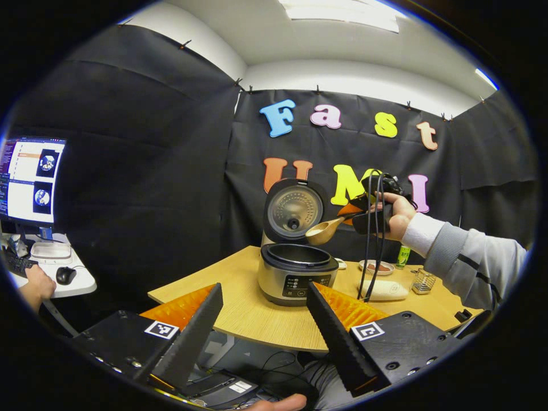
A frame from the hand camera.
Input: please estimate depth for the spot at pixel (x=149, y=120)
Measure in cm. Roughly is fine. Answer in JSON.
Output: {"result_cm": 65}
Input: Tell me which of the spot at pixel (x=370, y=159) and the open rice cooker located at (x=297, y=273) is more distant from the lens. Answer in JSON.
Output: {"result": "spot at pixel (x=370, y=159)"}
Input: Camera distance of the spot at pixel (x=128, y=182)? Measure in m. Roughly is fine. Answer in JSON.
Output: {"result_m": 0.64}
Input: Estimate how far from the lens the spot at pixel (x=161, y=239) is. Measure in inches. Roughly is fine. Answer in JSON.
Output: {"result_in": 33}
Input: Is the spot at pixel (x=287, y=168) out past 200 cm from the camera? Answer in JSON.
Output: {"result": false}
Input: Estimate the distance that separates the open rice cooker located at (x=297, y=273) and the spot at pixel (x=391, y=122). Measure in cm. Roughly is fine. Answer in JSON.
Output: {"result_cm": 139}
